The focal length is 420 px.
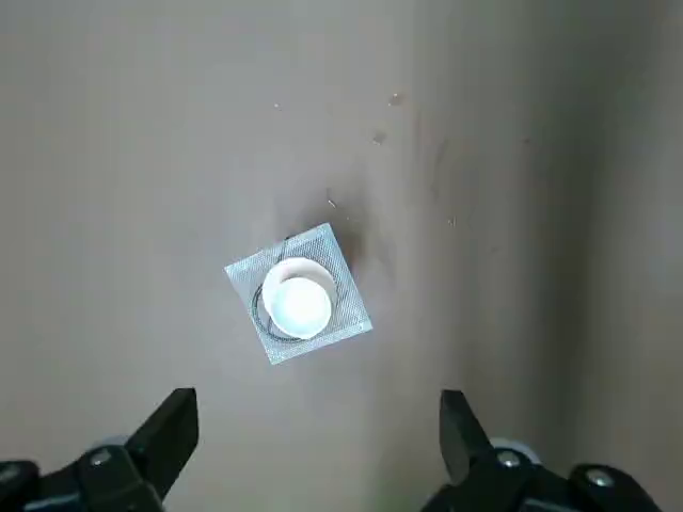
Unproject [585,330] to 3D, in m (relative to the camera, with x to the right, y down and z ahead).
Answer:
(0.345, 0.097, 0.585)

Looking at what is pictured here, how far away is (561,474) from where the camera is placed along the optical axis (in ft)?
2.068

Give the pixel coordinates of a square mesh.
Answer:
[348, 318]

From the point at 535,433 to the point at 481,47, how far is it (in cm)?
55.3

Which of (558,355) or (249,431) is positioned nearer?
(558,355)

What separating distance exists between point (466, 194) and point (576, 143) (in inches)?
6.09

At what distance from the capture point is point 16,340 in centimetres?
63.3

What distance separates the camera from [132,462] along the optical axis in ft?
0.333

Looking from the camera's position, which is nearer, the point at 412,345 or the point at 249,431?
the point at 412,345

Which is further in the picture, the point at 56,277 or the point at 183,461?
the point at 56,277

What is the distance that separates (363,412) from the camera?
2.057ft

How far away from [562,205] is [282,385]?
0.474 meters

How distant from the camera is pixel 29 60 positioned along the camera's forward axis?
0.553 m

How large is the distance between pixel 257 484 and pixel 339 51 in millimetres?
656

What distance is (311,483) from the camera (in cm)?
65.6

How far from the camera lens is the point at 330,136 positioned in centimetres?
55.1

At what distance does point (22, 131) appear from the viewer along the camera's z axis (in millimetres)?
572

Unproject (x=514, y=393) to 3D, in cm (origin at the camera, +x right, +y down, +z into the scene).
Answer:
(25.4, 19.4, 60.9)
